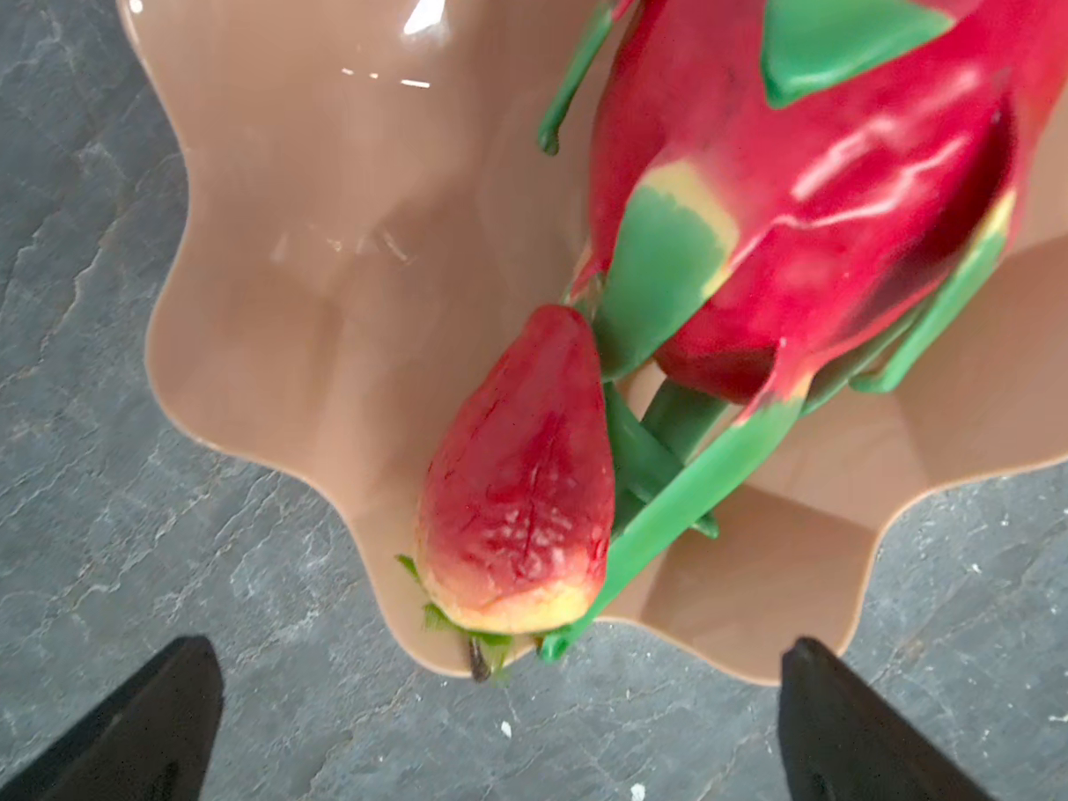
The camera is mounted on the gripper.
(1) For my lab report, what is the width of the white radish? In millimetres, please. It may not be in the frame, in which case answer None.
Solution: None
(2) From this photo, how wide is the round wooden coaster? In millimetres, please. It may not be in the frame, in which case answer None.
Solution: None
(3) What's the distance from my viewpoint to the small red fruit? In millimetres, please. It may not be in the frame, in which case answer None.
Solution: 127 mm
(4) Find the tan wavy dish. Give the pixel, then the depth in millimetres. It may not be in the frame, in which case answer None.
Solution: (x=321, y=149), 179 mm
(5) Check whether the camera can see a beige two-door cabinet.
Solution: nope
